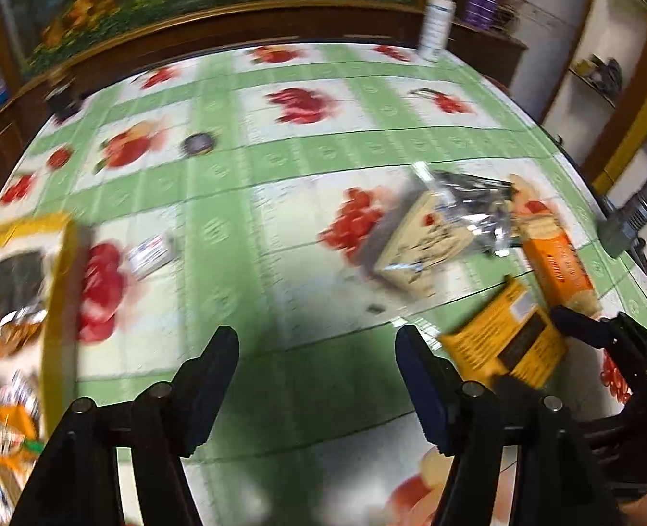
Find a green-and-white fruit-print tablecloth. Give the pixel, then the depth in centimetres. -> (283, 164), 24.9 centimetres
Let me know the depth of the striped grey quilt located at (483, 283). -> not in the image
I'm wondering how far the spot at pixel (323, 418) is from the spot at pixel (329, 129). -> 26.0 centimetres
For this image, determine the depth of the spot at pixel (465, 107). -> 34.3 centimetres
